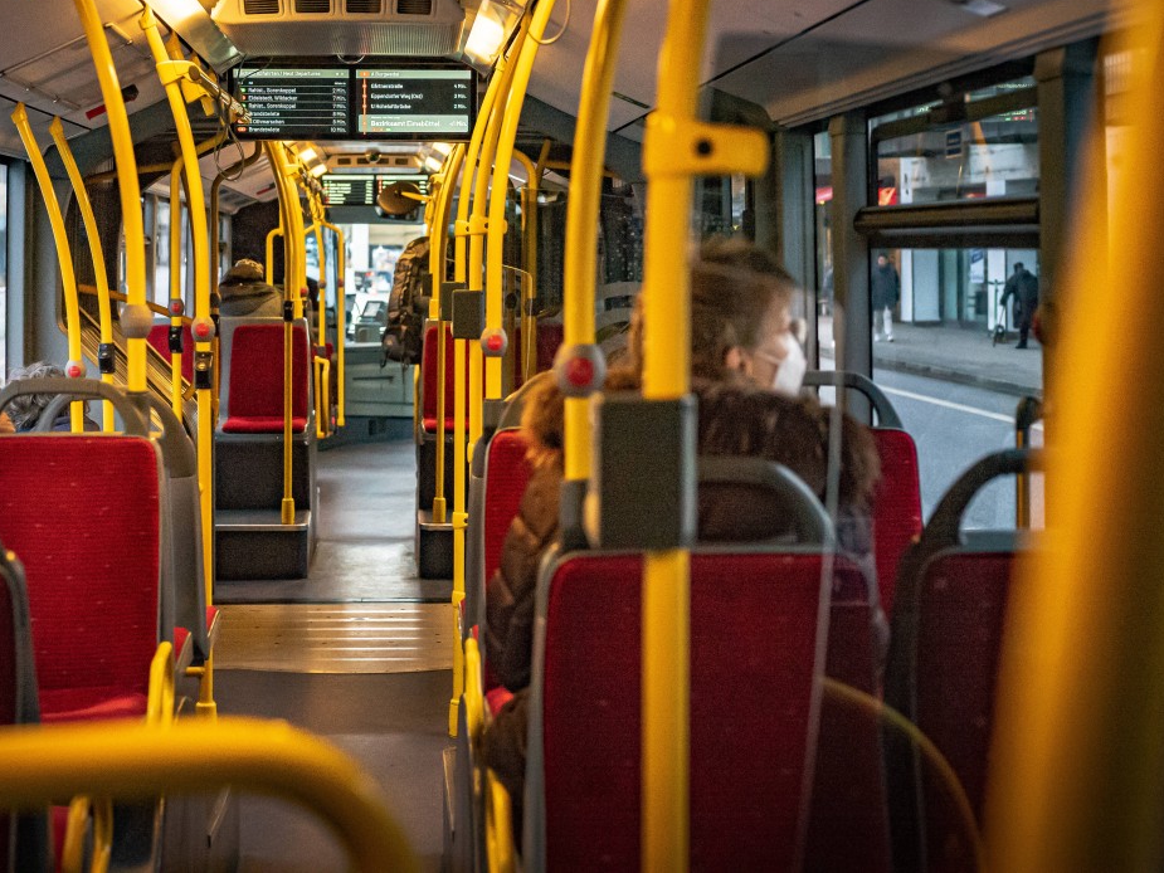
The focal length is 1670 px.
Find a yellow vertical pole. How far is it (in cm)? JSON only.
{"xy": [121, 162], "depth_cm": 457.7}
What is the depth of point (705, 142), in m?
2.374
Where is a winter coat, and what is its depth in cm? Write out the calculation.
Location: (715, 522)
Endpoints: (486, 648), (866, 429)
Span in the image = sqrt((866 - 486)^2 + (648 - 429)^2) = 439 px
Physical span ≈ 69.1 cm
Distance = focal length * physical span / span in the image = 1670 * 69.1 / 439 = 262.9 cm
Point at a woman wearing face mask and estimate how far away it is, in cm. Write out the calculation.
Location: (730, 424)
Endpoints: (483, 752), (798, 327)
Span in the image = sqrt((798 - 483)^2 + (752 - 327)^2) = 529 px
Physical span ≈ 79.2 cm
Distance = focal length * physical span / span in the image = 1670 * 79.2 / 529 = 250.0 cm
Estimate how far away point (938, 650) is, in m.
2.564
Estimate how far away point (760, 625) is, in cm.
256.3
